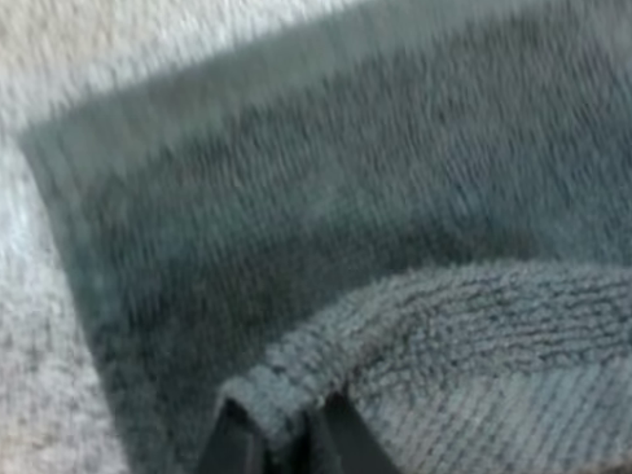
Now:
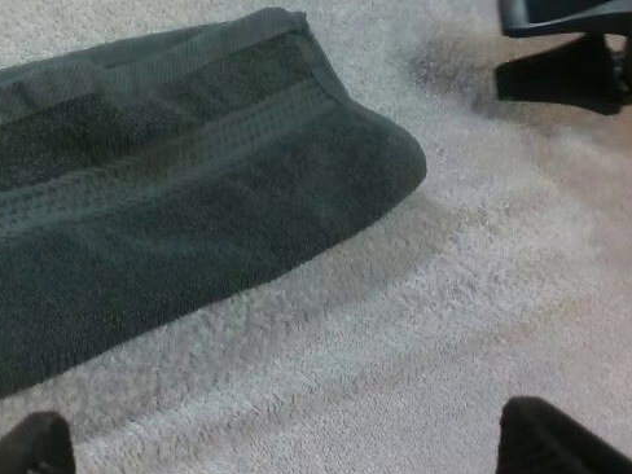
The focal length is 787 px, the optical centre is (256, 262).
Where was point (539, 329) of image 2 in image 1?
out of view
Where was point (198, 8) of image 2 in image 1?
out of view
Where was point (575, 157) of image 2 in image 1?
out of view
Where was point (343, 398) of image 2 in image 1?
out of view
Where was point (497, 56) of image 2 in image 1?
out of view
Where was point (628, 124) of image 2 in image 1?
out of view
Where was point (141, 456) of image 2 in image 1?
out of view
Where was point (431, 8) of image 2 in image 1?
out of view
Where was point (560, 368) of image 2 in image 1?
out of view
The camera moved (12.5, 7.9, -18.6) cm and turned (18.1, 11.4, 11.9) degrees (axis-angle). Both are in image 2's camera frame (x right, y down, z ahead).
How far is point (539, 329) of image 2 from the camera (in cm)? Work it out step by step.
In image 1: out of view, so can't triangulate
Depth ≈ 45.7 cm
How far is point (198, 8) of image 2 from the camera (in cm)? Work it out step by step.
In image 1: out of view, so can't triangulate
Depth ≈ 44.4 cm
